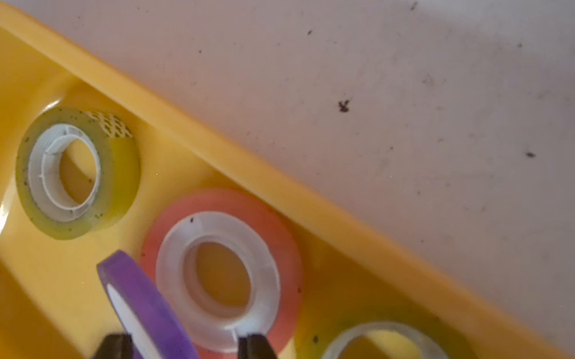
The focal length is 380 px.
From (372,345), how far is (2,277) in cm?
16.5

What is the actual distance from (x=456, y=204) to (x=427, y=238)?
1.3cm

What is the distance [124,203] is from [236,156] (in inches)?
3.41

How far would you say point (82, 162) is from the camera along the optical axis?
0.486ft

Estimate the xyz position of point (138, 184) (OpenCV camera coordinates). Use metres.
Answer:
(-0.060, 0.002, 0.146)

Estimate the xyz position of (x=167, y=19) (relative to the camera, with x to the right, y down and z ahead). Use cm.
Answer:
(-4.7, -5.8, 13.9)

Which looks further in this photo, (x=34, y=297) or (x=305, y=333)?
(x=34, y=297)

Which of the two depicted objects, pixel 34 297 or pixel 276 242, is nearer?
pixel 276 242

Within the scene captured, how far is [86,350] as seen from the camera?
0.527 ft

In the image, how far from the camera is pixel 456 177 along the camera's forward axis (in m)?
0.132

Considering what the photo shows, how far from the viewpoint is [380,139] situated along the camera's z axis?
13.3 cm

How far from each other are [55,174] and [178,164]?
5.2 centimetres

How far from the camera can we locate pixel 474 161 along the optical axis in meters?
0.131

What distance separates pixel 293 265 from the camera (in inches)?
5.04

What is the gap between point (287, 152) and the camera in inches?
5.45

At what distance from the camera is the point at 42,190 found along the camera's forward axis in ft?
0.459

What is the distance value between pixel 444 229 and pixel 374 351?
0.043 m

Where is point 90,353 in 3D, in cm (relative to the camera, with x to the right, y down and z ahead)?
(-8.6, 7.1, 16.1)

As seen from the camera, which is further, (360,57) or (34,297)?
(34,297)

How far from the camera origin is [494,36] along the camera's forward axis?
0.413 feet
